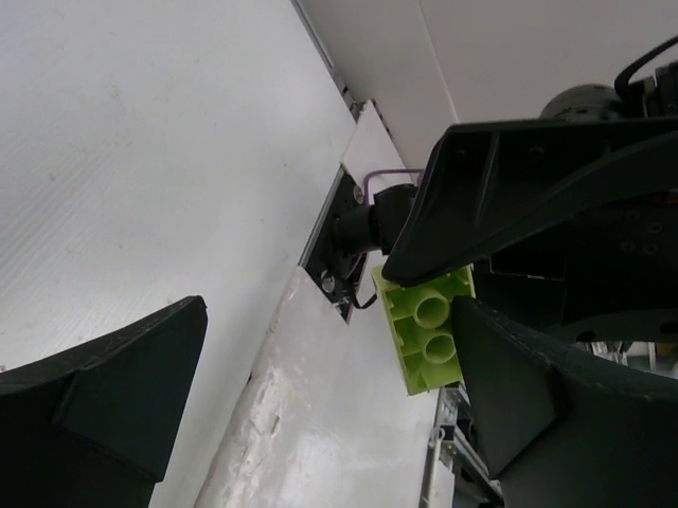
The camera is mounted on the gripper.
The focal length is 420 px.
**Does the point at (x=253, y=300) appear closer to the camera than the point at (x=487, y=157) in this picture? Format: JSON**
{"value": false}

**How long would a straight line from the point at (x=373, y=256) to the point at (x=141, y=183) be (mm)? Format: JSON**
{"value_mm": 400}

**How far back from the lens is the point at (x=141, y=183) (mm)? Format: JSON**
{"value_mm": 335}

**Determine the additional camera distance of the point at (x=446, y=479) over the point at (x=248, y=377). Use mm. Format: JSON**
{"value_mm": 383}

